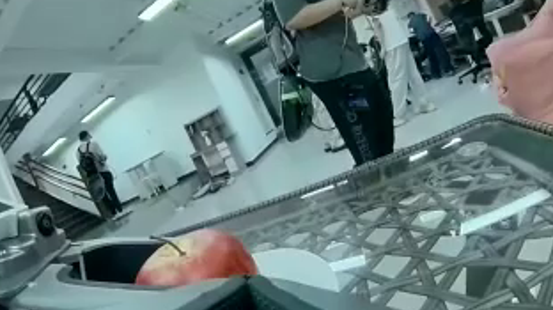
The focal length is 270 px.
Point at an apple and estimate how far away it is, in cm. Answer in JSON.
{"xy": [194, 261], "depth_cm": 14.8}
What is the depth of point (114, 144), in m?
5.011
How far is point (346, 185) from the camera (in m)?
0.329
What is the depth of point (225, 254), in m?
0.157
